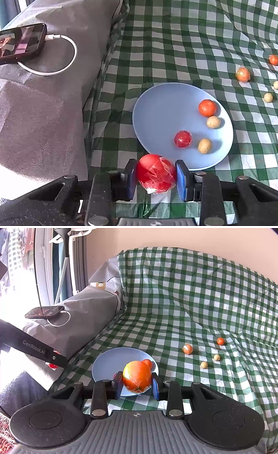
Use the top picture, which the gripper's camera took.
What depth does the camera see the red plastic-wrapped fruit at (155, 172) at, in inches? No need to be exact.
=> It's roughly 5 in from the lens.
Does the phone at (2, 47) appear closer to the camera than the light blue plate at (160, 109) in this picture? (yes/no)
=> yes
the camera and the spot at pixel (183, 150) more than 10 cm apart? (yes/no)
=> yes
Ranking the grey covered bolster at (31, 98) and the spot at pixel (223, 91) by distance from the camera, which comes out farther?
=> The spot at pixel (223, 91) lies farther out.
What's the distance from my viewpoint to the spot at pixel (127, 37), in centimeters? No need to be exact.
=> I'd say 54 cm.
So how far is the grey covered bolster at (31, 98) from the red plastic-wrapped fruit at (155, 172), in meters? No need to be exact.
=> Close to 0.18 m.
